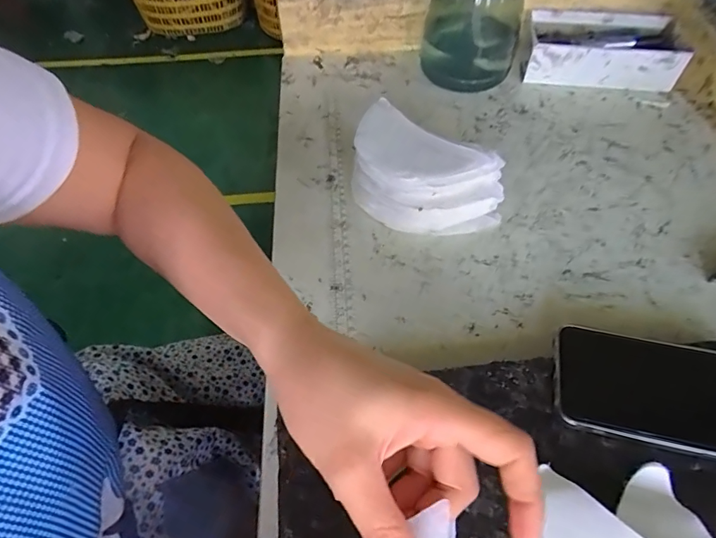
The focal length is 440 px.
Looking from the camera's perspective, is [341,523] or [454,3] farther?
[454,3]

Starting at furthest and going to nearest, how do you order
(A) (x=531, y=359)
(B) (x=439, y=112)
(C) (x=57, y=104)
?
(B) (x=439, y=112) > (A) (x=531, y=359) > (C) (x=57, y=104)

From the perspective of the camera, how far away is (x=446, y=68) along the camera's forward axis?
55.3 cm

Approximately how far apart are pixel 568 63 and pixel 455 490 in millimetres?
536

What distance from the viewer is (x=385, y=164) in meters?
0.402

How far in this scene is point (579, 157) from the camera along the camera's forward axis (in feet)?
1.617

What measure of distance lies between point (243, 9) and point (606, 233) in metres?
2.290

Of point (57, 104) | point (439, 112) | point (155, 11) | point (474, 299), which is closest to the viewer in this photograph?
point (57, 104)

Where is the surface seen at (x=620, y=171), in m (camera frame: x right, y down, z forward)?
(0.286, -0.106, 0.477)

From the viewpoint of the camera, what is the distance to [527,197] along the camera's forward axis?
1.488 feet

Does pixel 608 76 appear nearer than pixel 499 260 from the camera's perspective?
No

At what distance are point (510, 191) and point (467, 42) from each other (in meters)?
0.222

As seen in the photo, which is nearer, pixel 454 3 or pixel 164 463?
pixel 164 463

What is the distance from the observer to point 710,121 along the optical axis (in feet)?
1.709

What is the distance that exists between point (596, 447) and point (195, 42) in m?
2.532

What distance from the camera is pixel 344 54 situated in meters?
0.626

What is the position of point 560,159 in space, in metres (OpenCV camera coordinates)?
(0.228, -0.123, 0.494)

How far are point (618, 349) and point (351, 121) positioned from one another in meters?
0.373

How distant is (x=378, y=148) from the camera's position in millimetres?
414

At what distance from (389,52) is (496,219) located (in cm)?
33.1

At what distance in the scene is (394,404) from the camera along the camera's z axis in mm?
201

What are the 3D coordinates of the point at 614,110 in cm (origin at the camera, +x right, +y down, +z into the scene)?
(31.4, -19.4, 53.7)

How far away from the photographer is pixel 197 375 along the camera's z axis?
1.551 feet
